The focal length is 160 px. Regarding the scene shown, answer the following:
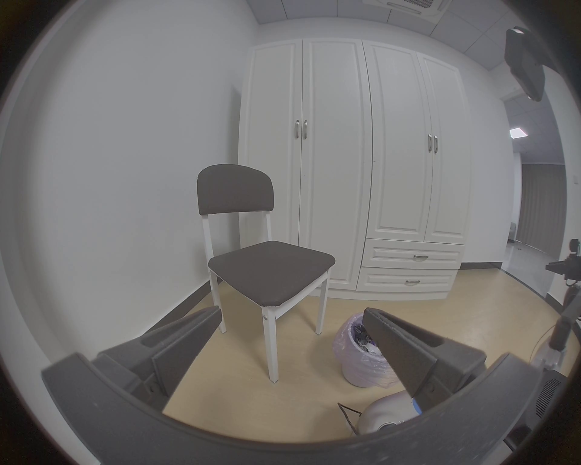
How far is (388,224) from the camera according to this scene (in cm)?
82.4

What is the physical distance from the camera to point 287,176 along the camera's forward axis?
0.873 metres

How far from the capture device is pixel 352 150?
2.518 ft

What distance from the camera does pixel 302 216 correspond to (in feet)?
2.994

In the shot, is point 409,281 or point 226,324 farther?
point 409,281

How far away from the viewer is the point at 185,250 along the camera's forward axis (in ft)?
2.661

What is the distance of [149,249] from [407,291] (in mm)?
1537

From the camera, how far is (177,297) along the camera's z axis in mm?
738

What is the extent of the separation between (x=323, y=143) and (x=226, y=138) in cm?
75.5

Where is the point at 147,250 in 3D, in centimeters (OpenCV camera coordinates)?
(-65.9, 7.8, 56.5)

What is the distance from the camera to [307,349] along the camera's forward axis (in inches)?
24.50

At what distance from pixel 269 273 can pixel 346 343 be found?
34.7 cm

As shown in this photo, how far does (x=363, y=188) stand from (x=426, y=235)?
51.2cm

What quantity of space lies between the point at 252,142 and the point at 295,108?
12.75 inches

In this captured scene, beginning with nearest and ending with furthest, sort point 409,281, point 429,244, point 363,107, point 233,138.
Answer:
1. point 363,107
2. point 429,244
3. point 409,281
4. point 233,138

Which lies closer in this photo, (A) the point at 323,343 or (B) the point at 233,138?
(A) the point at 323,343

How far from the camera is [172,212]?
707mm

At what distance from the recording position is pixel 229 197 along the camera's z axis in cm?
60.2

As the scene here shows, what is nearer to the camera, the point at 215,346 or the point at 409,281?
the point at 215,346

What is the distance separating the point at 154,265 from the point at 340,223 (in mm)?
1008

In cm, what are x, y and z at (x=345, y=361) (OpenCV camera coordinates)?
(17.7, 41.0, 39.8)

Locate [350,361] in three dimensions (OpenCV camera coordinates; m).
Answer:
(0.187, 0.398, 0.382)

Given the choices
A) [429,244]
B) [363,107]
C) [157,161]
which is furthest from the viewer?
[429,244]
